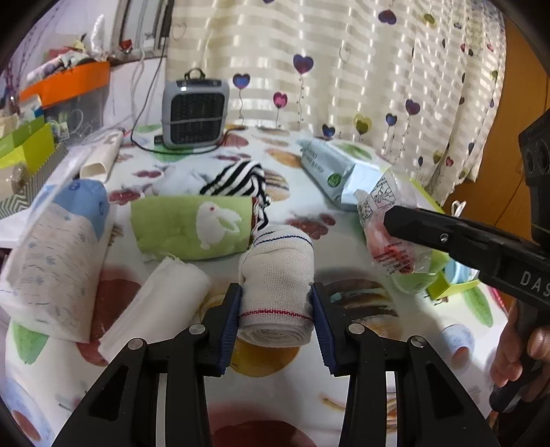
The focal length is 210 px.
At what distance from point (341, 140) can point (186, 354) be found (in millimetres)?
677

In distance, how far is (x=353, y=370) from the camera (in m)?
0.06

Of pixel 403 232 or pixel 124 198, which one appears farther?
pixel 124 198

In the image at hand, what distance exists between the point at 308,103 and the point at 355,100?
0.16m

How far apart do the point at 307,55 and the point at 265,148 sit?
1.175 feet

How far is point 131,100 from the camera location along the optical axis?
422mm

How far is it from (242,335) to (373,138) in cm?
75.0

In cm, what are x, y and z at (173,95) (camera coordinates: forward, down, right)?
(25.6, -22.0, -16.1)

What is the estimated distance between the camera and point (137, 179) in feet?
0.84

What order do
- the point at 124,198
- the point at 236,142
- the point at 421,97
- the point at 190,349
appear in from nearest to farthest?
1. the point at 190,349
2. the point at 124,198
3. the point at 236,142
4. the point at 421,97

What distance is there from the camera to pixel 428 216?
0.298ft

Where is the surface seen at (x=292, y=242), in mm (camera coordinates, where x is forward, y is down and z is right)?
(128, 5, 11)

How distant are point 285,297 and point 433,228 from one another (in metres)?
0.09

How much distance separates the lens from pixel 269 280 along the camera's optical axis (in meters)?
0.11

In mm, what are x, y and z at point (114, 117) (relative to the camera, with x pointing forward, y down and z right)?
(442, -363, -499)

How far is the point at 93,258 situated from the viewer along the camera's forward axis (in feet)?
0.43

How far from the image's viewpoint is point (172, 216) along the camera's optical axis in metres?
0.16

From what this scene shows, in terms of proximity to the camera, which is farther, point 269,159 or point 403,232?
point 269,159

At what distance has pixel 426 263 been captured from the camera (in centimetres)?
10.6

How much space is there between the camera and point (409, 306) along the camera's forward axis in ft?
0.63

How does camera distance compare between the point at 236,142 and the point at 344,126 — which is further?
the point at 344,126

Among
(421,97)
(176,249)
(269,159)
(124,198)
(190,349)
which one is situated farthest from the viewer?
(421,97)

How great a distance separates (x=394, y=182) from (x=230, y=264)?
15.0 centimetres
